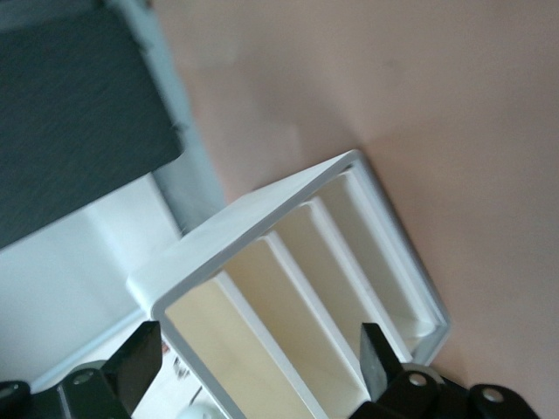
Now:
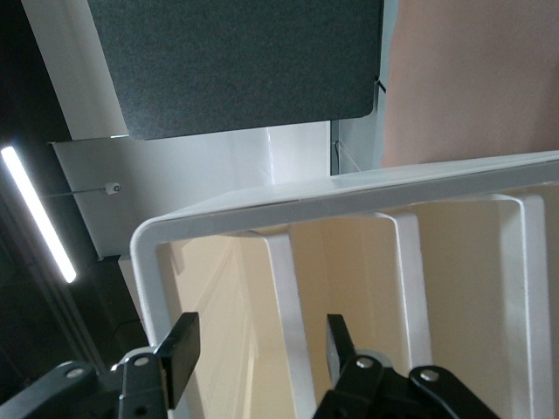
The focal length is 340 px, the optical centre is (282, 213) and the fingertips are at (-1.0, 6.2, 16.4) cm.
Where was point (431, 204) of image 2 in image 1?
[279, 221]
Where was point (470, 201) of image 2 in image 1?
[292, 210]
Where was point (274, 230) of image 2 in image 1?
[216, 271]
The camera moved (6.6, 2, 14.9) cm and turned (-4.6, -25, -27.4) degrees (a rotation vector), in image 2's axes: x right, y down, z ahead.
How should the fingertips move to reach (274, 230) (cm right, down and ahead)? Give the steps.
Same point in image 1: (216, 271)
Lens distortion: small
Corrected for the turn = (216, 271) rotated by (4.6, 25, 27.4) degrees = (348, 242)
Disparity in x = 348 − 274 = 74 px
Pixels from centre = 348 − 282 = 66 px
Depth = (focal length × move right − pixels from centre × move ahead) / disparity = (340 × 6.6 − 66 × 14.9) / 74 = (2244 − 983.4) / 74 = 1260.6 / 74 = 17.0 cm
Right of the camera = (x − centre x) × depth / focal length = (274 − 282) × 17.0 / 340 = -0.4 cm
Down from the camera = (y − centre y) × depth / focal length = (230 − 213) × 17.0 / 340 = 0.8 cm
From the fingertips = (right, down, depth) − fingertips = (-0.4, 0.8, 17.0) − (-1.0, 6.2, 16.4) = (0.6, -5.4, 0.6) cm
Is that point where the fingertips would close? no
